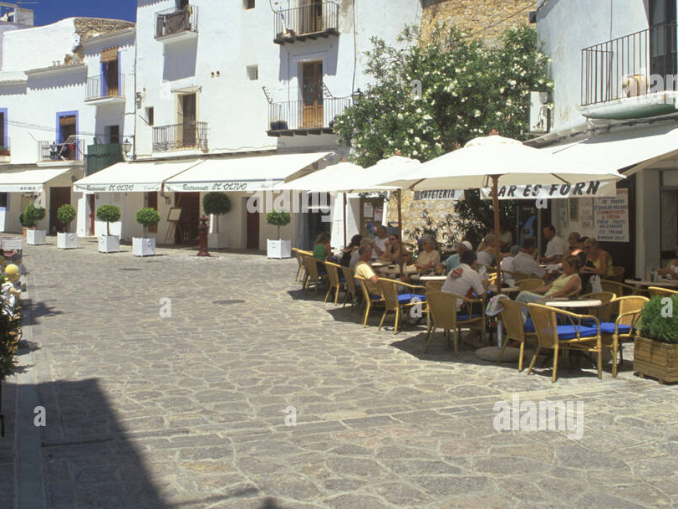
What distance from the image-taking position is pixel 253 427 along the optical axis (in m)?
5.61

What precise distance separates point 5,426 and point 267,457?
2.15m

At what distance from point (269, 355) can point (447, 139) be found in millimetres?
10513

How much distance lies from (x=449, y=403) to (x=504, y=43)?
13630mm

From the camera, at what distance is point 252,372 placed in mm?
7478

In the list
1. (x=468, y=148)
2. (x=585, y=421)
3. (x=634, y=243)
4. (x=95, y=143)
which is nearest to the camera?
(x=585, y=421)

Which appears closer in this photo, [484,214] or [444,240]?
[484,214]

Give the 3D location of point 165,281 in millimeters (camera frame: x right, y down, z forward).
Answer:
(-3911, 612, 16186)

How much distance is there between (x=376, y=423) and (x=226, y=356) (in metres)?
2.99

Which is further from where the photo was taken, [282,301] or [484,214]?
[484,214]

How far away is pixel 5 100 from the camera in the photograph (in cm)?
3525

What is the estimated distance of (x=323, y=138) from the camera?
25.3 meters

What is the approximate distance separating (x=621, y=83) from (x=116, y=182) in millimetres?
20999

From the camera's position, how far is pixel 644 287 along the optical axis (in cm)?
918

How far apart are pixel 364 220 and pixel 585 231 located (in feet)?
39.4

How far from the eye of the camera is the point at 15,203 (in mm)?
35643

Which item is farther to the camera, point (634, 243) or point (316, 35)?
point (316, 35)

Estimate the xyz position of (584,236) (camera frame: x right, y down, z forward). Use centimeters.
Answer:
(427, -32, 1298)

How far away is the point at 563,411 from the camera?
6.10m

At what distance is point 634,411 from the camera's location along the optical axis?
611 cm

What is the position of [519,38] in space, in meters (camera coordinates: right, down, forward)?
(4.30, -5.18, 17.59)

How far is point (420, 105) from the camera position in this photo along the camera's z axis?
1775 cm

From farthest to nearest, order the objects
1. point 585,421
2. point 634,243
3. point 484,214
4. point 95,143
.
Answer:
point 95,143 → point 484,214 → point 634,243 → point 585,421
